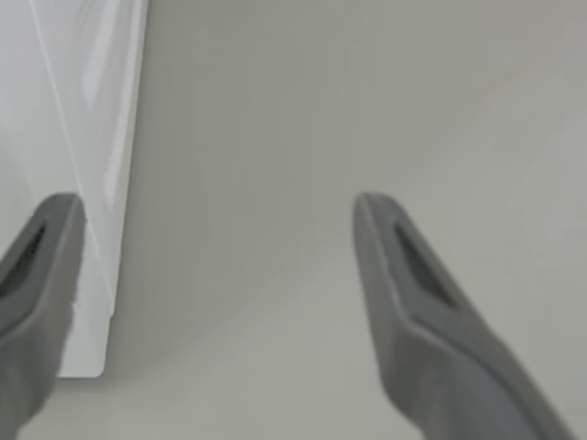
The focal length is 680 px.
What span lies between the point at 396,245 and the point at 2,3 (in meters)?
0.181

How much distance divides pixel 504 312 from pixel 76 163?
331mm

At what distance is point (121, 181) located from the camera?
1.645ft

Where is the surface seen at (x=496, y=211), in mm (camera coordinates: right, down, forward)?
(160, -9, 570)

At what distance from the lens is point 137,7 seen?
0.606m

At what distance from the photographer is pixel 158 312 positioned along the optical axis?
19.65 inches

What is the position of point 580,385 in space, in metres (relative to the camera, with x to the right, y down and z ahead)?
(0.190, 0.109, 0.488)

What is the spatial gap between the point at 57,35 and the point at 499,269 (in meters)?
0.376

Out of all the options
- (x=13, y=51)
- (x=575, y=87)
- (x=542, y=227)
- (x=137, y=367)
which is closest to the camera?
(x=13, y=51)

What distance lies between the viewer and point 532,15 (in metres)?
0.711

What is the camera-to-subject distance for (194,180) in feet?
1.872

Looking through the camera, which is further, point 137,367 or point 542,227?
point 542,227

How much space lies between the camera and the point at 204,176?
22.63 inches

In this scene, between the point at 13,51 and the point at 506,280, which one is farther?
the point at 506,280

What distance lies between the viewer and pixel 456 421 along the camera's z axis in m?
0.083

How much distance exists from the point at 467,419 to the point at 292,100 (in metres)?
0.566

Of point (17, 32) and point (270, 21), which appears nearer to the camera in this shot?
point (17, 32)

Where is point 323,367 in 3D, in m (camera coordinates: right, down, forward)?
(0.019, 0.100, 0.485)

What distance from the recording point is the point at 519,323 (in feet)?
1.683

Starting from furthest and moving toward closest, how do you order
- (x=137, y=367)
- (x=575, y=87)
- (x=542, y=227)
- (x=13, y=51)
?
1. (x=575, y=87)
2. (x=542, y=227)
3. (x=137, y=367)
4. (x=13, y=51)

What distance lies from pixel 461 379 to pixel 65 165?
0.853ft

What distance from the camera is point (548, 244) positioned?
55.4cm

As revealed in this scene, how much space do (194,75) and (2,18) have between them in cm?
42.8
